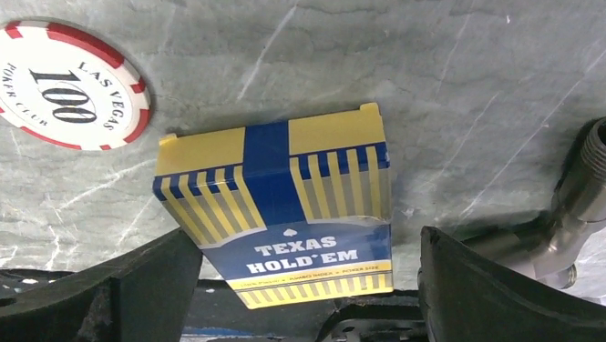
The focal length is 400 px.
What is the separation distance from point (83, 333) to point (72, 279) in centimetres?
2.0

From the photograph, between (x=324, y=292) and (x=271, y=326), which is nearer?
(x=324, y=292)

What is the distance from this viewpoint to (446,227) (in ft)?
0.565

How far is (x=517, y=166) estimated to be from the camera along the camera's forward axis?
14.1 cm

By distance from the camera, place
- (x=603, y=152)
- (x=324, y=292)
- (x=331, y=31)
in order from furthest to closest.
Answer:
(x=324, y=292), (x=603, y=152), (x=331, y=31)

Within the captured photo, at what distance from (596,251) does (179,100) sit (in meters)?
0.219

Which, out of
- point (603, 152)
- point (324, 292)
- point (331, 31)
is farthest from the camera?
point (324, 292)

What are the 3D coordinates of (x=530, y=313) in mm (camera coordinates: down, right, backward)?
(25, 40, -65)

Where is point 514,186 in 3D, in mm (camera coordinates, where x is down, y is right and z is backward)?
(6, 83, -150)

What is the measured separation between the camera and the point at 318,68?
0.345 feet

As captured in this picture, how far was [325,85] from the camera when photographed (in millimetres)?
110

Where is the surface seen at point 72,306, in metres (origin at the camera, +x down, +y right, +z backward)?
(0.025, -0.043, -0.074)

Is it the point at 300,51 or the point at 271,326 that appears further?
the point at 271,326

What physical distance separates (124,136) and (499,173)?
128 millimetres

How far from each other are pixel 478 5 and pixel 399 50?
0.021 meters

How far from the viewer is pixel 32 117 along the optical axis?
11.1 centimetres

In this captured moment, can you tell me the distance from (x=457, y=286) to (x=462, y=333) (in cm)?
1.2

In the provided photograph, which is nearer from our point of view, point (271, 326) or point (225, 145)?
point (225, 145)

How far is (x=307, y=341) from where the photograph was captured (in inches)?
10.89

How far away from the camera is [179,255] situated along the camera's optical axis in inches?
4.98

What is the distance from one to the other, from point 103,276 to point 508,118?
0.122m

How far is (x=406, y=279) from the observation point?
0.703 feet

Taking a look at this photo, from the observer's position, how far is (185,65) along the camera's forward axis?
4.05 inches
